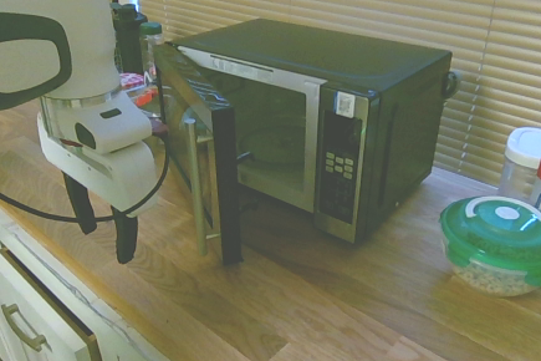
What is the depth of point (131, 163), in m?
0.50
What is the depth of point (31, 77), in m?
0.43
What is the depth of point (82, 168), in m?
0.56
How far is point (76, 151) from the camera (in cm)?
56.1
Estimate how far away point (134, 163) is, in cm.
50.5
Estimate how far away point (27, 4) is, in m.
0.43
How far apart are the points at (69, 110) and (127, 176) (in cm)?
8.8
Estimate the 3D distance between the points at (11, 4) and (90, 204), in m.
0.29
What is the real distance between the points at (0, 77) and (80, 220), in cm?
27.1
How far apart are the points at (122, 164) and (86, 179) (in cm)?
9.5
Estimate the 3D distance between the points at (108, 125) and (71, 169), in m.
0.13
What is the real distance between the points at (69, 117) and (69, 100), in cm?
1.7
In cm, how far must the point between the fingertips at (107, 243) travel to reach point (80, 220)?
4.8
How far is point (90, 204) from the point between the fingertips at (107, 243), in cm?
5.6
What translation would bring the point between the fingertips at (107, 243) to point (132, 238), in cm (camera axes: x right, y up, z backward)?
4.5, 1.1, 4.3
